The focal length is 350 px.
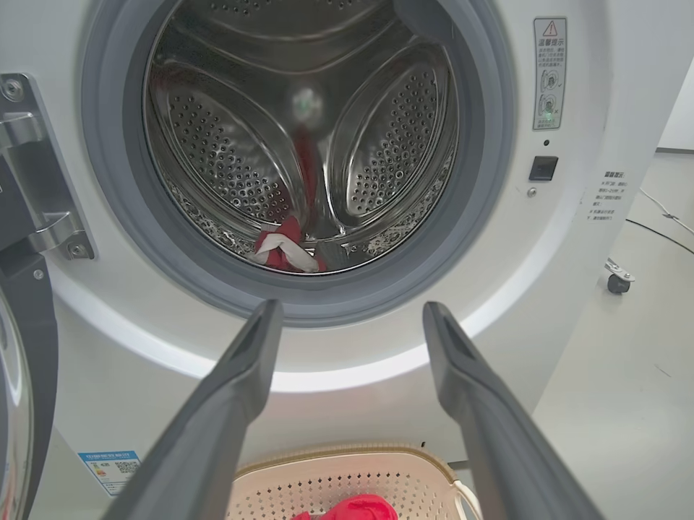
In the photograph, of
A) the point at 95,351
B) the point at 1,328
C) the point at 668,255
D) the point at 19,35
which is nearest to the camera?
the point at 1,328

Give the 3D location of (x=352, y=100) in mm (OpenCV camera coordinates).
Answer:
(9, -262, 594)

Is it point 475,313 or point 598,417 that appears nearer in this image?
point 475,313

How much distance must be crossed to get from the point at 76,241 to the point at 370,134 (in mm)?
471

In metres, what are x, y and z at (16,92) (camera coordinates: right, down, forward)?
(-0.217, -0.111, 0.231)

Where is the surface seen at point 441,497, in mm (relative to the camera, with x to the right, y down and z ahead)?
(109, 278, 386)

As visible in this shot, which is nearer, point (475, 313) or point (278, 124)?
point (475, 313)

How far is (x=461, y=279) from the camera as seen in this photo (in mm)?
352

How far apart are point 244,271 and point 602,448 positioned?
2.150 feet

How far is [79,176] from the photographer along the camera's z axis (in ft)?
0.878

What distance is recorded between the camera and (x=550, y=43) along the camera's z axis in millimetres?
255

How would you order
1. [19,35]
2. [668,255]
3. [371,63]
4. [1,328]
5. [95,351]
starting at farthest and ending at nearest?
[668,255] → [371,63] → [95,351] → [19,35] → [1,328]

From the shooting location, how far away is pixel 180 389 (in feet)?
1.162

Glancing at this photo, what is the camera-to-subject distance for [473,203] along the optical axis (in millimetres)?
309

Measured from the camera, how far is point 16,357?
15.3 cm

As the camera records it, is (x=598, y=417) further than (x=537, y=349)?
Yes

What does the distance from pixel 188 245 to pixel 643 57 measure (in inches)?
15.40

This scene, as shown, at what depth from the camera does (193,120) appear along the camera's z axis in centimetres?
61.4

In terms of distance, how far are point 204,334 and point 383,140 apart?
44.5cm

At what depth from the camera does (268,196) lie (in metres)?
0.683

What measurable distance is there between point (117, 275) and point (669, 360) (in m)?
1.065

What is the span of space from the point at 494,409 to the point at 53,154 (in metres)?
0.319

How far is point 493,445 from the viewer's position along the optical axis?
0.059m
